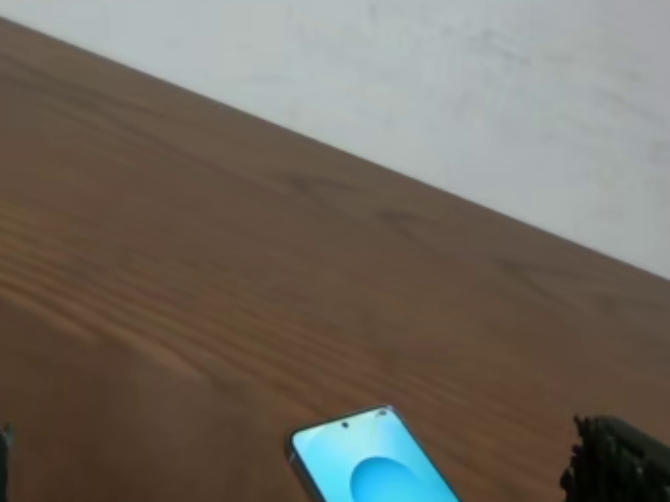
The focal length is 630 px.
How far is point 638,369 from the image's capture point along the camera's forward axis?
0.490 meters

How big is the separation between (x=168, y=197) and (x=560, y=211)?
0.394 meters

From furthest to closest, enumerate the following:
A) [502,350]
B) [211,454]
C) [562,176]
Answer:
1. [562,176]
2. [502,350]
3. [211,454]

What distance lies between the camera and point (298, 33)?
1.852ft

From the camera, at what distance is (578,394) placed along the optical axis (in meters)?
0.434

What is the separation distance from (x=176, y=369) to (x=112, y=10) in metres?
0.401

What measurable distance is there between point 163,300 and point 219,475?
11.3 centimetres

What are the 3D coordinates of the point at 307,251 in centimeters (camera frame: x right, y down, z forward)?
(-2.0, 0.0, 44.8)

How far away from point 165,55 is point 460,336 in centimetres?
37.8

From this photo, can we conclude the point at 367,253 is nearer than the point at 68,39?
Yes

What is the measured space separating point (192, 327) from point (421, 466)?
0.140m

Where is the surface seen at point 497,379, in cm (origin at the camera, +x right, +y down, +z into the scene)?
(10.3, 8.2, 41.2)

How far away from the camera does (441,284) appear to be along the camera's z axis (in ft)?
1.582

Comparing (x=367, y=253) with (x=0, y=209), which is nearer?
(x=0, y=209)

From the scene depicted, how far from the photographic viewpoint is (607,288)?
1.931 ft

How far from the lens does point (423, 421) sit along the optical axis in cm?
35.5

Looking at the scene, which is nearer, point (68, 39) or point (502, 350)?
point (502, 350)

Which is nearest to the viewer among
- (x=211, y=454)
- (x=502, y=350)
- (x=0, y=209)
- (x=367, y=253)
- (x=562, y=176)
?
(x=211, y=454)

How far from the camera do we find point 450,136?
1.979ft

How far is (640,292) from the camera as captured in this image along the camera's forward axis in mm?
608

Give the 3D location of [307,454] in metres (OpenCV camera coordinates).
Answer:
(-0.013, 0.095, 0.296)

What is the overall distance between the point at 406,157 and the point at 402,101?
5.6cm

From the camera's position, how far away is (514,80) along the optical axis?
572 millimetres
